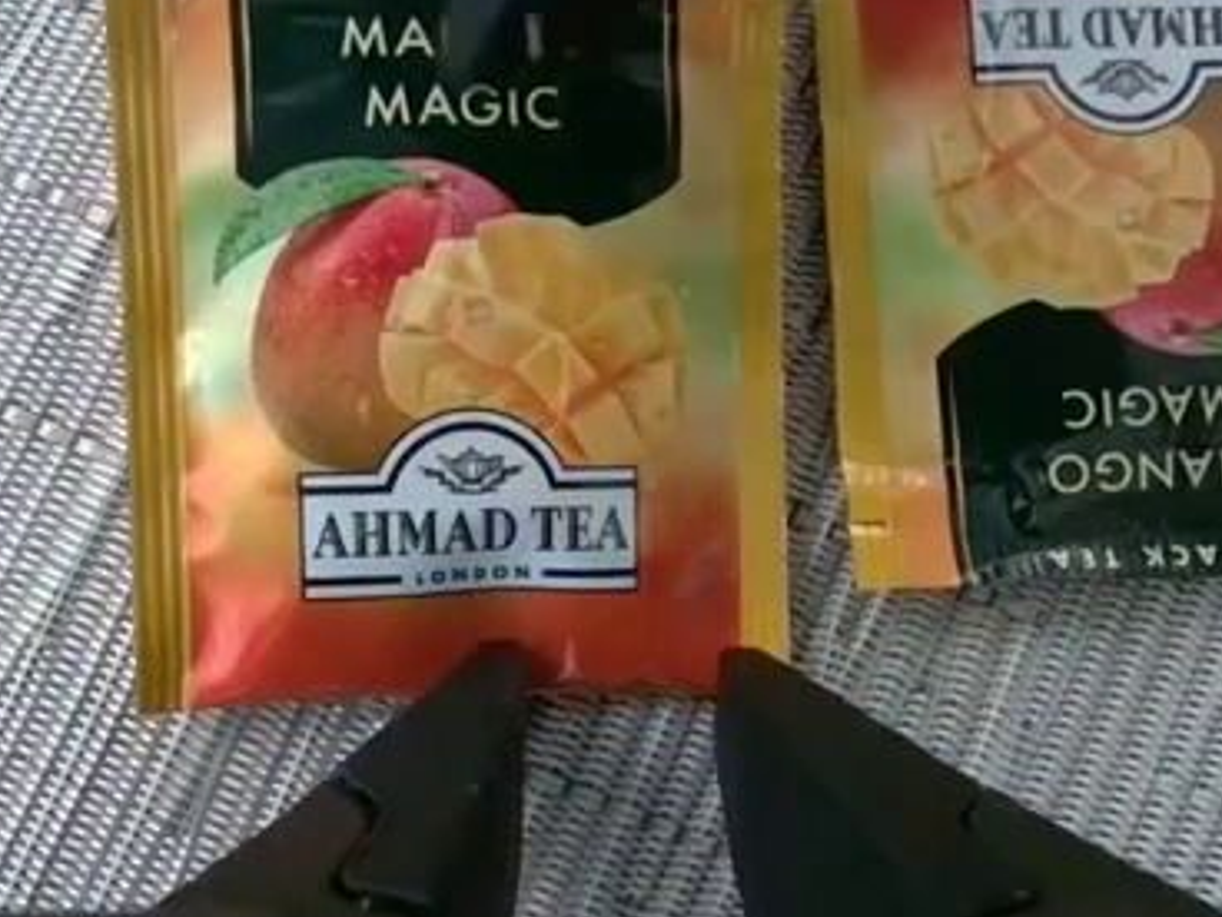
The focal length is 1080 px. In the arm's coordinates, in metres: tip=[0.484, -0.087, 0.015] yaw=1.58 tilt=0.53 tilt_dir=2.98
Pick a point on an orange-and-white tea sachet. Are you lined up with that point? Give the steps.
Orange-and-white tea sachet: pixel (463, 340)
Where the gripper would land: (638, 702)
Error right in the picture ≈ -0.018 m
Error up in the picture ≈ 0.036 m
Picture right, in the arm's axes = (cos(yaw), sin(yaw)) = (cos(1.58), sin(1.58)) = (-0.009, 1.000)
Picture up, in the arm's axes = (-sin(yaw), cos(yaw)) = (-1.000, -0.009)
Move = error right × picture right + error up × picture up = -0.018 × (-0.009, 1.000) + 0.036 × (-1.000, -0.009) = (-0.036, -0.018) m
New position = tip + move = (0.484, -0.087) + (-0.036, -0.018) = (0.448, -0.105) m
Distance to move = √((-0.036)² + (-0.018)²) = 0.040 m
Lined up (within 0.02 m)? 0.040 ≥ 0.02, so no
